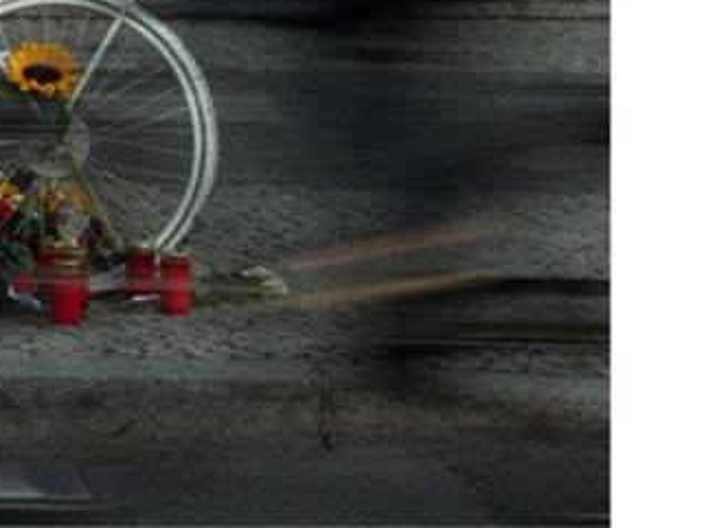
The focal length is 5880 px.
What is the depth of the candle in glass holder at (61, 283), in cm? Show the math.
Endpoints: (62, 241), (69, 326)
True size ~ 18.2 cm
Size in pixels = sqrt((69 - 62)**2 + (326 - 241)**2) = 85 px
Distance from the camera = focal length * true size / size in pixels = 5880 * 18.2 / 85 = 1259.0 cm
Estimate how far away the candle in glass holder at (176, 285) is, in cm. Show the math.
Endpoints: (176, 254), (176, 316)
True size ~ 13.6 cm
Size in pixels = 316 - 254 = 62 px
Distance from the camera = focal length * true size / size in pixels = 5880 * 13.6 / 62 = 1289.8 cm
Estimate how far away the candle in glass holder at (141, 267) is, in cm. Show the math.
Endpoints: (141, 245), (141, 295)
True size ~ 11.2 cm
Size in pixels = 295 - 245 = 50 px
Distance from the camera = focal length * true size / size in pixels = 5880 * 11.2 / 50 = 1317.1 cm
